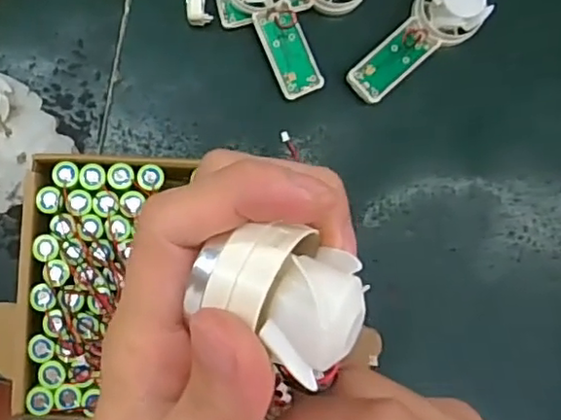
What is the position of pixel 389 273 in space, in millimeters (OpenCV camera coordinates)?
(61, 36, 391)

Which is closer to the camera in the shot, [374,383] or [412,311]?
[374,383]

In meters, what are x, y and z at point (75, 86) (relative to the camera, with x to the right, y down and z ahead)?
(-0.128, -0.077, 0.358)

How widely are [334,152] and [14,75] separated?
0.670 ft

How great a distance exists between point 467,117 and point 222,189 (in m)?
0.278

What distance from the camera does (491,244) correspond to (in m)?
0.403

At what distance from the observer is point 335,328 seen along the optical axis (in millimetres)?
147

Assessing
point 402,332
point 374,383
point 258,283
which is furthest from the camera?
point 402,332

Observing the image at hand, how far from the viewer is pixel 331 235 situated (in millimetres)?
164

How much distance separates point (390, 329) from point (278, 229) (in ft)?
0.837

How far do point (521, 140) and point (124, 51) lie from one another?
0.248 m

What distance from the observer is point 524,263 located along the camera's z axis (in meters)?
0.404

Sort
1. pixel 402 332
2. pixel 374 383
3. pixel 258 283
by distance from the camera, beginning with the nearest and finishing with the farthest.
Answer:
pixel 258 283, pixel 374 383, pixel 402 332

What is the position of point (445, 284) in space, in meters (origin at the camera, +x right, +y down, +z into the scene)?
(0.094, 0.042, 0.398)

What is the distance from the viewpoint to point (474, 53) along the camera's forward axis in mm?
388

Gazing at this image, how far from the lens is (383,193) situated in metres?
0.391

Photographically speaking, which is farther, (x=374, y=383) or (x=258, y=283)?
(x=374, y=383)

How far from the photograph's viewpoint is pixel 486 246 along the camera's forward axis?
0.402m

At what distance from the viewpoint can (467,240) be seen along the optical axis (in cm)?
39.7

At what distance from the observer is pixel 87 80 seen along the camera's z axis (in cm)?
35.9

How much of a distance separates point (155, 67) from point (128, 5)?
0.143 feet

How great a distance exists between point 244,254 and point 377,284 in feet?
0.841
